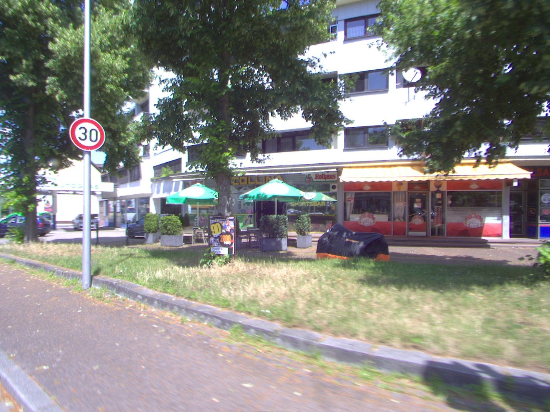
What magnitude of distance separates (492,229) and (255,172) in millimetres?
11500

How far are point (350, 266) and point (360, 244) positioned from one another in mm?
1494

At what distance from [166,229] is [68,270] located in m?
7.69

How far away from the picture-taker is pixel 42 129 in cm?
1352

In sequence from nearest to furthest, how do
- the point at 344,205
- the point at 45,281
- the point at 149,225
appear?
1. the point at 45,281
2. the point at 149,225
3. the point at 344,205

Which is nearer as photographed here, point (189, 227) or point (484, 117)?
point (484, 117)

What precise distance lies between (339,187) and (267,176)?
3.97 metres

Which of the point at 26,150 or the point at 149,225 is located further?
the point at 149,225

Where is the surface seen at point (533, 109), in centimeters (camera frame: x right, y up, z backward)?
(426, 153, -576)

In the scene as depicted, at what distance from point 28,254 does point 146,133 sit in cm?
547

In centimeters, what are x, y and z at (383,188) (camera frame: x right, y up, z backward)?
(524, 80, -1663)

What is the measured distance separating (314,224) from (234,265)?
411 inches

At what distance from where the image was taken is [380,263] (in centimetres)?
822

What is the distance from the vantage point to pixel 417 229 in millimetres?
16475

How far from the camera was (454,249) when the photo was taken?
14106mm

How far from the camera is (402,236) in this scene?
16295 mm

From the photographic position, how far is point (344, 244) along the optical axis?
9.23 m

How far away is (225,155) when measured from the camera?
297 inches

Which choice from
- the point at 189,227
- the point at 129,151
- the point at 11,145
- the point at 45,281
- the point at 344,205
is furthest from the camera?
the point at 189,227

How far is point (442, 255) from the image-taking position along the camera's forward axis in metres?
12.0

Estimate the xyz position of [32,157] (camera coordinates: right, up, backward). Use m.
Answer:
(-9.01, 1.74, -12.26)

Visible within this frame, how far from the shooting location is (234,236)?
7.82 meters
